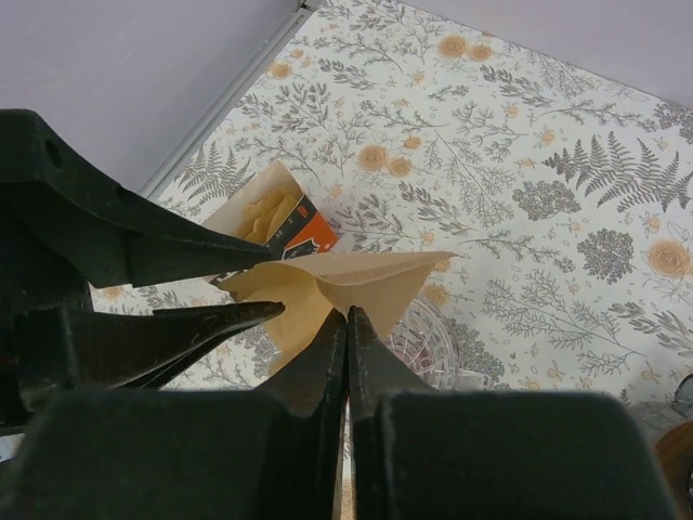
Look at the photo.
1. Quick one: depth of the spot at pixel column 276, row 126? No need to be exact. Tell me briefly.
Maybe 0.62m.
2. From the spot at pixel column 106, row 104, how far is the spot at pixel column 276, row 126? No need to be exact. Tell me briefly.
Estimated: 0.23m.
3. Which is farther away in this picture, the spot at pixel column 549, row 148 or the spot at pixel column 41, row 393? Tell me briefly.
Probably the spot at pixel column 549, row 148.
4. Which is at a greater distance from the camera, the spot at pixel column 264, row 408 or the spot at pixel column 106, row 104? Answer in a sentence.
The spot at pixel column 106, row 104, it's more distant.
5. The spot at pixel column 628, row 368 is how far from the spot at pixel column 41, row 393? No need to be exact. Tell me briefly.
0.49m or so.
